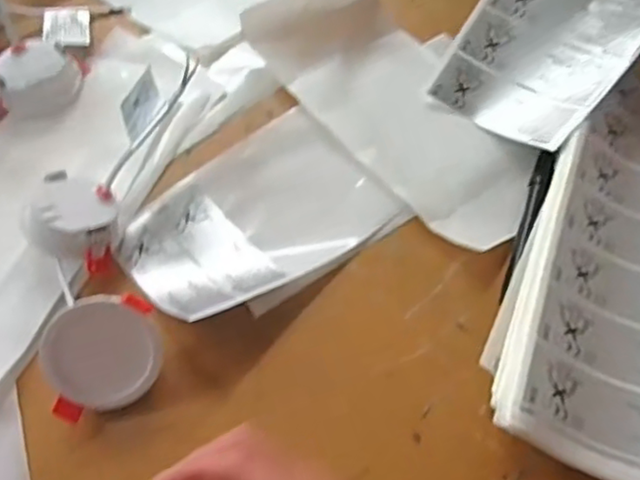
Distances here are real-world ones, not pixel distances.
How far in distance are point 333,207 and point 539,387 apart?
0.191 m

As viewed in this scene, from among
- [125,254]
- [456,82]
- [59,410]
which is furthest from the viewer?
[456,82]

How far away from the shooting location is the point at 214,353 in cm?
42.8

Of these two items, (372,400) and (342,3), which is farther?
(342,3)

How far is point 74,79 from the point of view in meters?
0.536

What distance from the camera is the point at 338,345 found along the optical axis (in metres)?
0.441

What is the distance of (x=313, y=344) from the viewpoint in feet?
1.443

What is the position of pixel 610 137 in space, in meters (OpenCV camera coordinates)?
(0.211, -0.075, 0.499)

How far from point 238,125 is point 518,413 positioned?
305 millimetres

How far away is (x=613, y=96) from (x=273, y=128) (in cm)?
26.2

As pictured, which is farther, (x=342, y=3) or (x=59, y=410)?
(x=342, y=3)

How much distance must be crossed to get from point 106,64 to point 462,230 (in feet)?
1.091

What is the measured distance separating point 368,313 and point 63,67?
32.3 centimetres

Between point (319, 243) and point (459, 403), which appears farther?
point (319, 243)

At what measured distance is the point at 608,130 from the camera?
0.502 m

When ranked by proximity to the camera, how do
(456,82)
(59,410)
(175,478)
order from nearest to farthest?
(175,478) → (59,410) → (456,82)

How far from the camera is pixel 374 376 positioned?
16.99 inches

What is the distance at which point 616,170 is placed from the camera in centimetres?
48.8

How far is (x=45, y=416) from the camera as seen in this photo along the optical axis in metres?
0.399

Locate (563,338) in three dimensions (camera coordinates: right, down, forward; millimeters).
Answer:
(148, 60, 417)

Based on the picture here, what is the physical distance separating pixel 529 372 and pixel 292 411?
144 millimetres

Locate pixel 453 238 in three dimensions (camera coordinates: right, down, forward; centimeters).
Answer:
(9.5, -0.1, 48.3)

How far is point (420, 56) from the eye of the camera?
1.882 ft
